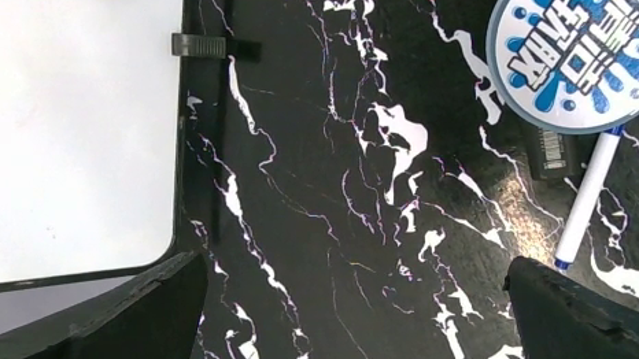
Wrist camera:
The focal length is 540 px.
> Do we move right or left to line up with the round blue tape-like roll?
right
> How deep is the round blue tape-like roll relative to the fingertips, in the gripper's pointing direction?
approx. 7.8 centimeters
